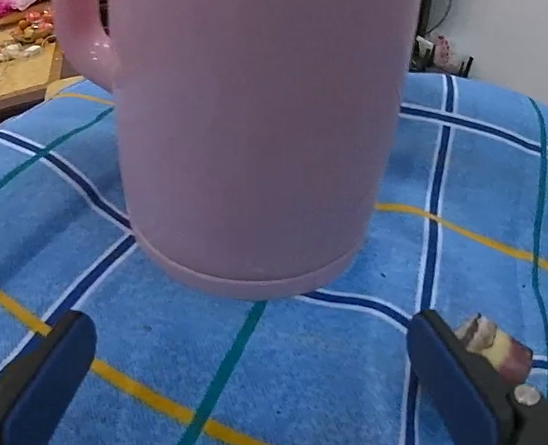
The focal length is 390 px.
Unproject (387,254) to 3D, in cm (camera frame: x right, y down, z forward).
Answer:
(6.1, 1.8, 20.3)

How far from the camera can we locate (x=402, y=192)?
0.237m

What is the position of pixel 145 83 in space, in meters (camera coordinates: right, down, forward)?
(-0.045, -0.048, 0.123)

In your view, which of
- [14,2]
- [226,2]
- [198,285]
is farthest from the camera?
[14,2]

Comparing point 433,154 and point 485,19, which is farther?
point 485,19

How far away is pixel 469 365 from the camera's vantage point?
0.269ft

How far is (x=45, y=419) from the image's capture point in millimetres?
71

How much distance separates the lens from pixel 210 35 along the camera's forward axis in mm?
105

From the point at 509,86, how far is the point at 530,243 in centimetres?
139.2

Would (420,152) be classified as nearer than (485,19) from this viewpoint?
Yes

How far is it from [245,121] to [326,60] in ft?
0.108

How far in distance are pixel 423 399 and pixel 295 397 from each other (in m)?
0.053

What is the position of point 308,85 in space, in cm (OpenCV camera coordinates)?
(1.1, -4.3, 11.7)

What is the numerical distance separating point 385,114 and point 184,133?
0.078 m

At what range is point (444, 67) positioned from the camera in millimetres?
1282

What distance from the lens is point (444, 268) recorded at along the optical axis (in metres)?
0.193

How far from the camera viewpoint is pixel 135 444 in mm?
119

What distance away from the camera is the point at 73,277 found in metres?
0.166

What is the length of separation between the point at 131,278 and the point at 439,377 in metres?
0.141

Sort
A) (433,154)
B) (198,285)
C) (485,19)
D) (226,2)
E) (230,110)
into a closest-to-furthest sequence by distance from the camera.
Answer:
(226,2)
(230,110)
(198,285)
(433,154)
(485,19)

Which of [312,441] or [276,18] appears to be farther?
[312,441]

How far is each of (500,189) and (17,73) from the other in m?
1.491

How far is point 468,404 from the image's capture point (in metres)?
0.075
